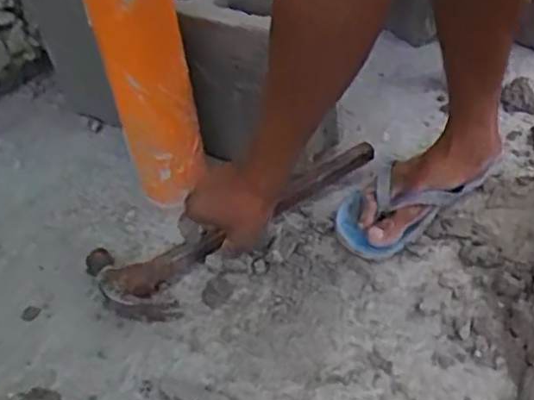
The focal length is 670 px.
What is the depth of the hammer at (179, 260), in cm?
75.4
